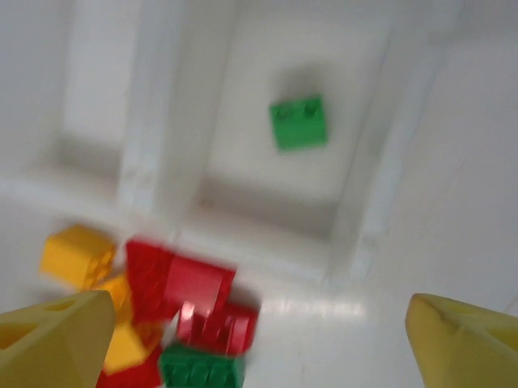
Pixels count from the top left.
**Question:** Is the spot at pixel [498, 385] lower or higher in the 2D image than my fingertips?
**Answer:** The spot at pixel [498, 385] is lower in the 2D image.

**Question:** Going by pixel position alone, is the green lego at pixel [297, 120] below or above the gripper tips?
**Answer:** The green lego at pixel [297, 120] appears above the gripper tips in the image.

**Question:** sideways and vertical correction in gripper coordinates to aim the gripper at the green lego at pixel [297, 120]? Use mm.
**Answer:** Shift 21 millimetres right and 27 millimetres up.

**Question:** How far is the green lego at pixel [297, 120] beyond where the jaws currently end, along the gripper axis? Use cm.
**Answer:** It's 11.6 centimetres.

